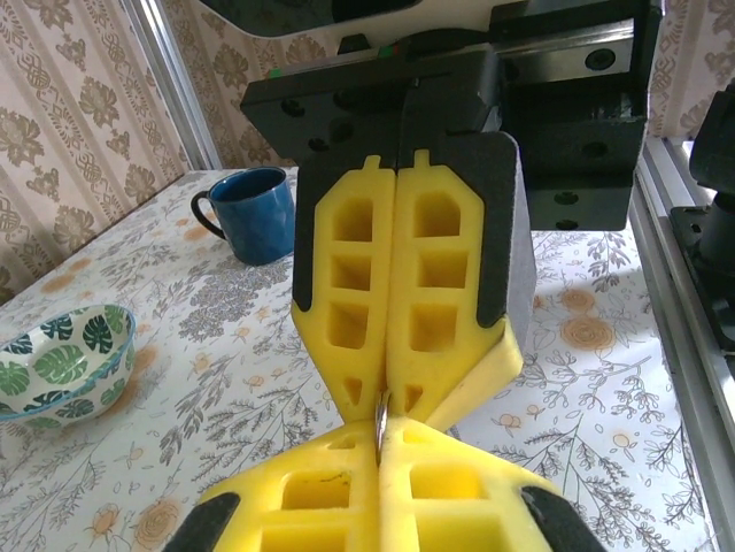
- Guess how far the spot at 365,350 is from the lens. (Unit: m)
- approximately 0.099 meters
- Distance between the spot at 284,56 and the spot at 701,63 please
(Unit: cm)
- approximately 57.4 centimeters
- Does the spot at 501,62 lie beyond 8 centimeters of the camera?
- yes
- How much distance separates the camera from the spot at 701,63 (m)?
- approximately 0.550 meters
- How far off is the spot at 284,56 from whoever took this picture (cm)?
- approximately 70.3 centimeters
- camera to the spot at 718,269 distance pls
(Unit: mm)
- approximately 366 millimeters
